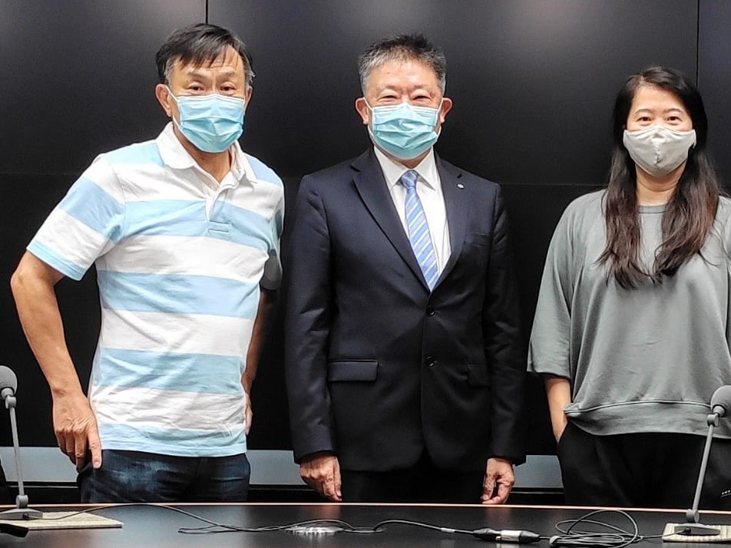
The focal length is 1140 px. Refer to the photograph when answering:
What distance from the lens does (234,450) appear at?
2669 millimetres

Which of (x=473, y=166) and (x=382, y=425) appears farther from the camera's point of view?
(x=473, y=166)

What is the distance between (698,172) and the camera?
2908mm

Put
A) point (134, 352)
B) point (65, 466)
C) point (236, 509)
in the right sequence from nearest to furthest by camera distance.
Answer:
1. point (236, 509)
2. point (134, 352)
3. point (65, 466)

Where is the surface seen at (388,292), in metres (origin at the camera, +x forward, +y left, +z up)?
(2.85, -0.06, -0.05)

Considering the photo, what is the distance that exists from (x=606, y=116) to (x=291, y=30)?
0.99 metres

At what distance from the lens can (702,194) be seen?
2868mm

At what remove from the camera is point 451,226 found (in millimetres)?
2931

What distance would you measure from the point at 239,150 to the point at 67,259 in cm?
55

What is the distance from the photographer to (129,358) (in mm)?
2619

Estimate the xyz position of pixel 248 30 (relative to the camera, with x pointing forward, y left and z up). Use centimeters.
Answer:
(344, 35, 73)

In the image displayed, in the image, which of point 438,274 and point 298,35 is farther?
point 298,35

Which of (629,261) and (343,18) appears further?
(343,18)

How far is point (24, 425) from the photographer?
344 cm

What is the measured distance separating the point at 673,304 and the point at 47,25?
6.56 feet

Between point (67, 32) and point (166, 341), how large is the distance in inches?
49.8

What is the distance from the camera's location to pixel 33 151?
343cm

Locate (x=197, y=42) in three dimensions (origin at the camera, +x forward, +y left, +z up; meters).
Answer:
(2.79, 0.41, 0.57)

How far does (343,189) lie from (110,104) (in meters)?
0.90

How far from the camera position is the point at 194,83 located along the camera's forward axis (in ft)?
9.18

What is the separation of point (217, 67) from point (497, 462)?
47.8 inches

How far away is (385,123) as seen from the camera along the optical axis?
2910 millimetres

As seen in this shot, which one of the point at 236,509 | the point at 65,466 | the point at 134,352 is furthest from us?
the point at 65,466
